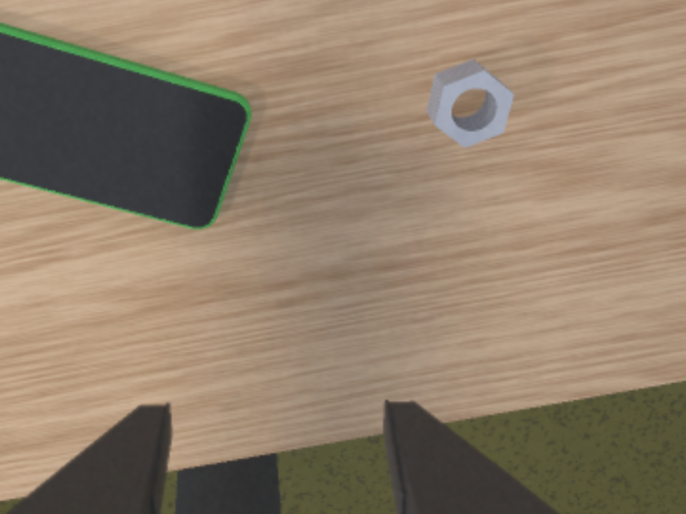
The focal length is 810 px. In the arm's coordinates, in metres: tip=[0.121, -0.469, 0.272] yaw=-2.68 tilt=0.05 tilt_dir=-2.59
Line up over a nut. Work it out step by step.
Nut: at (483, 117)
Where the gripper would land: (247, 58)
Gap right in the image ~ 0.106 m
Gap up in the image ~ -0.028 m
Image right, in the arm's axes = (cos(yaw), sin(yaw)) = (cos(-2.68), sin(-2.68)) = (-0.895, -0.445)
Image up, in the arm's axes = (-sin(yaw), cos(yaw)) = (0.445, -0.895)
Move = gap right * image right + gap up * image up = 0.106 * (-0.895, -0.445) + (-0.028) * (0.445, -0.895) = (-0.107, -0.022) m
New position = tip + move = (0.121, -0.469) + (-0.107, -0.022) = (0.014, -0.491) m
Distance to move = sqrt((-0.107)**2 + (-0.022)**2) = 0.109 m
Lined up to begin with (within 0.02 m)? 0.109 >= 0.02, so no
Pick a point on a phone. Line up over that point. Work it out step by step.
Phone: at (69, 118)
Where the gripper would land: (247, 58)
Gap right in the image ~ -0.080 m
Gap up in the image ~ -0.023 m
Image right, in the arm's axes = (cos(yaw), sin(yaw)) = (cos(-2.68), sin(-2.68)) = (-0.895, -0.445)
Image up, in the arm's axes = (-sin(yaw), cos(yaw)) = (0.445, -0.895)
Move = gap right * image right + gap up * image up = -0.080 * (-0.895, -0.445) + (-0.023) * (0.445, -0.895) = (0.061, 0.056) m
New position = tip + move = (0.121, -0.469) + (0.061, 0.056) = (0.182, -0.413) m
Distance to move = sqrt(0.061**2 + 0.056**2) = 0.083 m
Lined up to begin with (within 0.02 m)? 0.083 >= 0.02, so no
